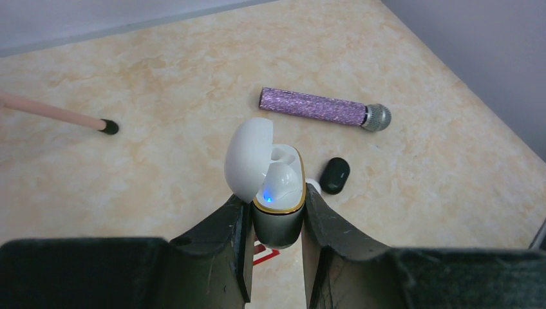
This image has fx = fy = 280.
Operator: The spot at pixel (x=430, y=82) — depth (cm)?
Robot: roughly 65.2 centimeters
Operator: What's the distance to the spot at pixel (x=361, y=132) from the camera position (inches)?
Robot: roughly 20.3 inches
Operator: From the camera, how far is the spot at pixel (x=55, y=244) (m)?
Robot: roughly 0.033 meters
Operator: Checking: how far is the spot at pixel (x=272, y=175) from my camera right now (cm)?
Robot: roughly 11.2 centimeters
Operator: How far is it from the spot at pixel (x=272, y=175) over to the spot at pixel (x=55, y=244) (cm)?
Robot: roughly 8.3 centimeters
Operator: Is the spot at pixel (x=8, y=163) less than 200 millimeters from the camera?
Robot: nope
